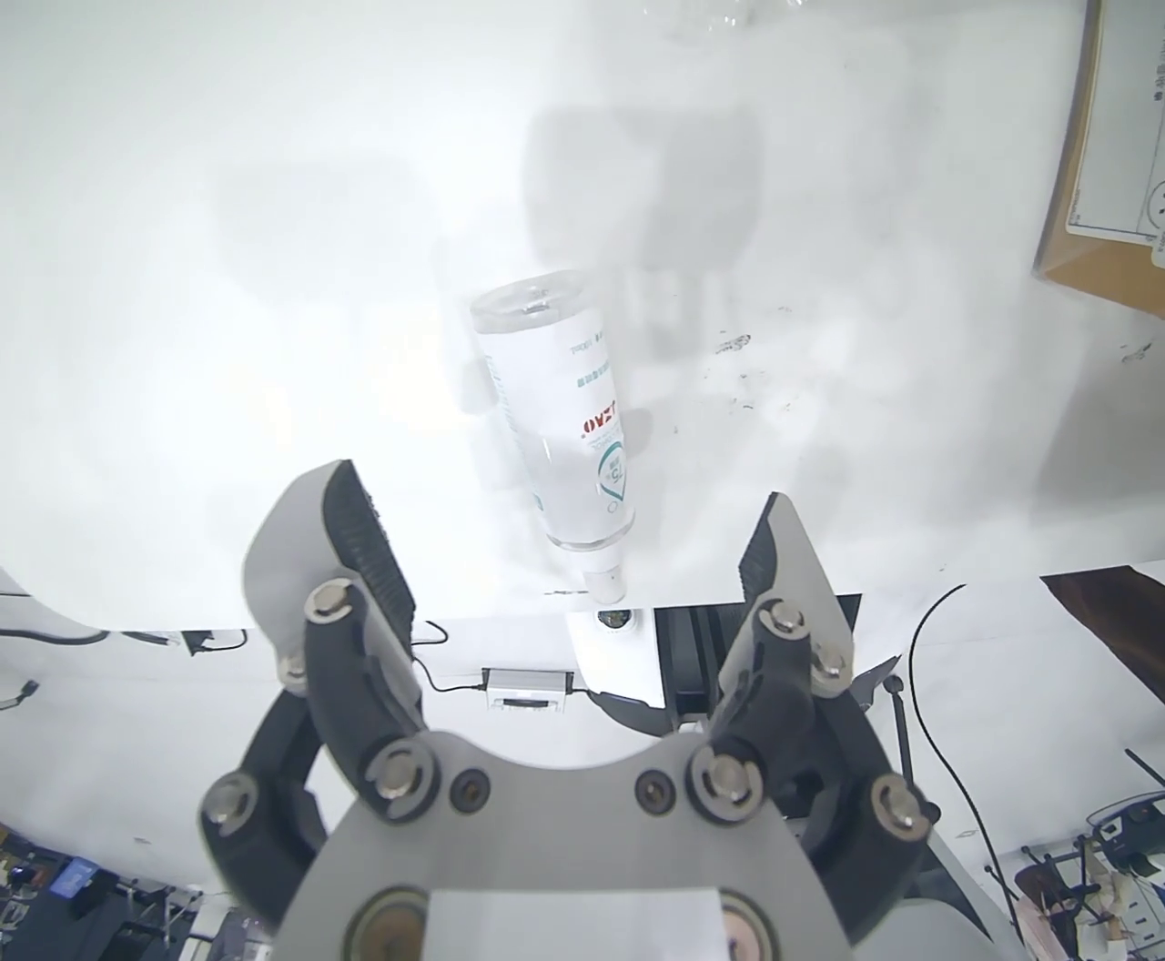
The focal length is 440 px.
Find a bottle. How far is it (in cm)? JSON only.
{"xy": [540, 328], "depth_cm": 12.1}
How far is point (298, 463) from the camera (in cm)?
19.3
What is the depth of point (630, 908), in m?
0.05
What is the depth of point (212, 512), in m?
0.21
